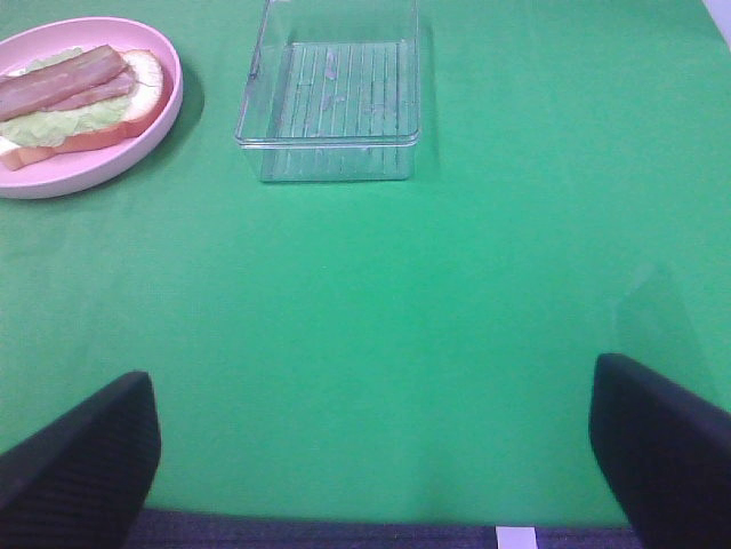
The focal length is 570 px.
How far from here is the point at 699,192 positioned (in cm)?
41.1

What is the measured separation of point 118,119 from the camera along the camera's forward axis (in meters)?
0.46

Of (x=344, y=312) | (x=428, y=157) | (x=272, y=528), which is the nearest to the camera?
(x=272, y=528)

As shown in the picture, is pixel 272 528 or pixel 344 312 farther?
pixel 344 312

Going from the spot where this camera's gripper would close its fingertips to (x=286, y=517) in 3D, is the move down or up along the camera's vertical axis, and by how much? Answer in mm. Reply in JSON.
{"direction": "down", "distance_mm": 109}

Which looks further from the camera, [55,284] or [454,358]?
[55,284]

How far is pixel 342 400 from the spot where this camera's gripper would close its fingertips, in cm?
22.7

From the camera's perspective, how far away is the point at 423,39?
53.2 centimetres

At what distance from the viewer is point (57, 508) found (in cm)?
8.4

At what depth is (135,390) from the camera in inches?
4.27

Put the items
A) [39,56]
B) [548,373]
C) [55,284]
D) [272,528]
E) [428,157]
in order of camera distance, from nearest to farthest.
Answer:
[272,528] < [548,373] < [55,284] < [428,157] < [39,56]

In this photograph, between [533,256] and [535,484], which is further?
[533,256]

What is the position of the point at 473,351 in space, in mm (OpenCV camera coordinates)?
(67, 61, 352)

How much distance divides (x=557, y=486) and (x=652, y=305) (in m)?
0.13

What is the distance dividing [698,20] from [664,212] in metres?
0.24

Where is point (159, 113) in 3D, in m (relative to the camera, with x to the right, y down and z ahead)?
(-0.169, -0.114, 0.471)

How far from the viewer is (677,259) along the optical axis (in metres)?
0.38

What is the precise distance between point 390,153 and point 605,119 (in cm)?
18.1

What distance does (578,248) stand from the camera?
1.281 feet

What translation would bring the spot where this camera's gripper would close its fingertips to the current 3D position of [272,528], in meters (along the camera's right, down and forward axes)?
(-0.049, 0.114, 0.183)

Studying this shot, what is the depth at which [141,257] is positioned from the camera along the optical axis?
409 mm

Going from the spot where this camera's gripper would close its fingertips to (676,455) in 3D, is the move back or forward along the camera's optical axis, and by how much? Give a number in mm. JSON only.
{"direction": "back", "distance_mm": 29}

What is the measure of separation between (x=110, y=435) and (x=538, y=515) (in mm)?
262

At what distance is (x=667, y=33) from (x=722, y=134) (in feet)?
0.42

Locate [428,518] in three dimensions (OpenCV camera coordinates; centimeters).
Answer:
(3.3, 13.9, 30.1)

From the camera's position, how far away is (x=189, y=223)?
1.392ft

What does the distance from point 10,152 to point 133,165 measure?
0.09 meters
